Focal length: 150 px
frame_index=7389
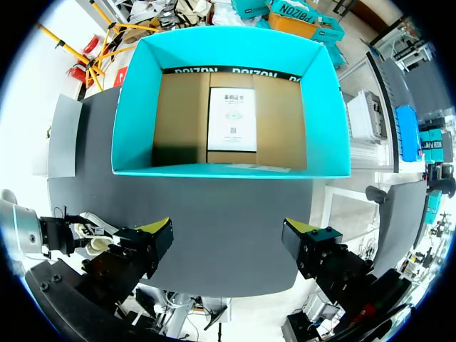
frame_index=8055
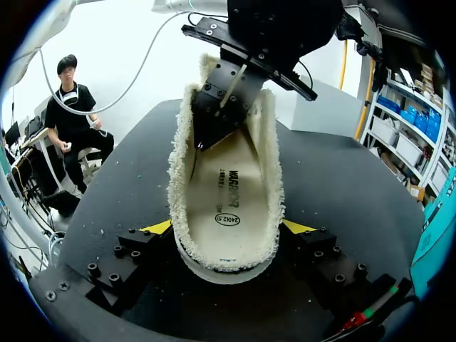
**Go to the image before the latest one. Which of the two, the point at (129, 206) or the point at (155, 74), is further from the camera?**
The point at (129, 206)

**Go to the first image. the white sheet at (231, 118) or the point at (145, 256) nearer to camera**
The point at (145, 256)

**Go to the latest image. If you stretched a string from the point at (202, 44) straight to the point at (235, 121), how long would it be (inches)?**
56.4 inches

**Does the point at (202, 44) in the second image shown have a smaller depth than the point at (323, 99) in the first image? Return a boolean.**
False

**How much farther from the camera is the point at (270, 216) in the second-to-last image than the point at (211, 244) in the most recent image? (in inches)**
10.7 inches

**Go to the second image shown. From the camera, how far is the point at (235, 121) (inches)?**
4.7 inches

